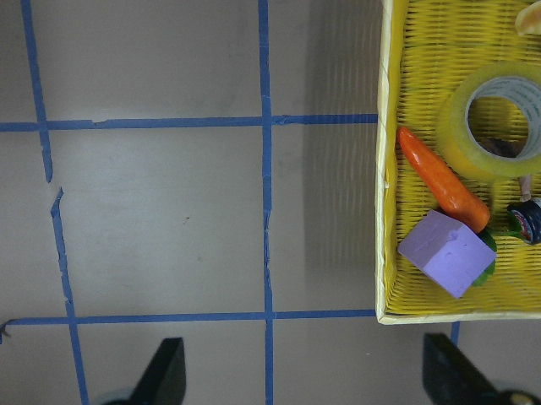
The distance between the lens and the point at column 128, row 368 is 19.6 in.
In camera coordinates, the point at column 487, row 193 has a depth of 17.2 in.
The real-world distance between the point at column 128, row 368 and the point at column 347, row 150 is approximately 15.1 in.
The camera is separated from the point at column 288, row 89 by 16.3 in.
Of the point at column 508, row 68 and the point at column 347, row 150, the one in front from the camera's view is the point at column 508, row 68.
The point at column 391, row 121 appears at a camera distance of 15.1 in.
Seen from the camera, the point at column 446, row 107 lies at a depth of 15.1 in.
